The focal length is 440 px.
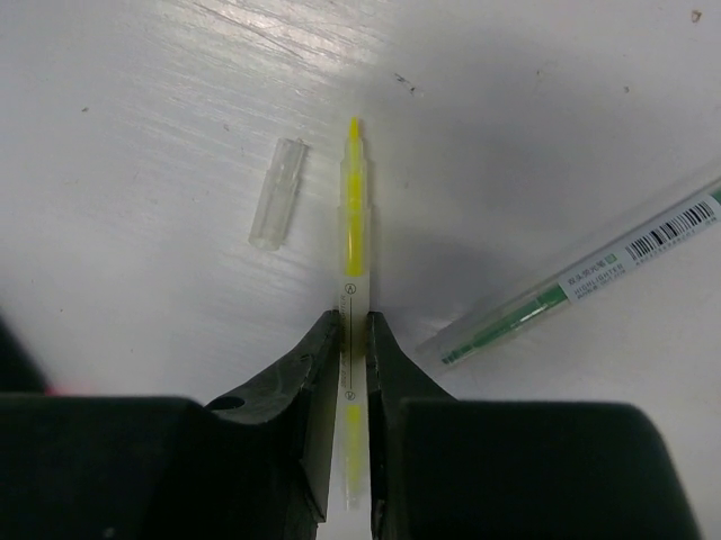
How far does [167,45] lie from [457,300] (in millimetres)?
115

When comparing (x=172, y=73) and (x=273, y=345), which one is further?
(x=273, y=345)

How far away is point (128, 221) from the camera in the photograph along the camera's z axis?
5.54 inches

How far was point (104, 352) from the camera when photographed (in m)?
0.159

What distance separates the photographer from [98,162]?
5.29 inches

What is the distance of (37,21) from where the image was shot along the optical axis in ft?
0.397

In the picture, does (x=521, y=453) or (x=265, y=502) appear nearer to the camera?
(x=521, y=453)

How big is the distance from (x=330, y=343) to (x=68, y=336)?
10.7cm

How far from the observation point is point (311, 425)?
0.082 m

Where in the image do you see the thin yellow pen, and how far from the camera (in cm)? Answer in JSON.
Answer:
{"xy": [353, 214], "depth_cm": 13.4}

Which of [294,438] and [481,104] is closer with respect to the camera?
[294,438]

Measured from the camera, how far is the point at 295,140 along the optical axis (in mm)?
130

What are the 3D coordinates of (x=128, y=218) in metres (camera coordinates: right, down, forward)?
(-0.077, -0.015, 0.140)

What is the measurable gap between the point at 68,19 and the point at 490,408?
14.9 centimetres

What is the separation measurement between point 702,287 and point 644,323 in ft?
0.067

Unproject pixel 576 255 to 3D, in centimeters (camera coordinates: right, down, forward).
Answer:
(6.5, -0.3, 13.9)

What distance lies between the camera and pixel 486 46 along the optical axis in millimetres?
119

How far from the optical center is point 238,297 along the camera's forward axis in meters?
0.149
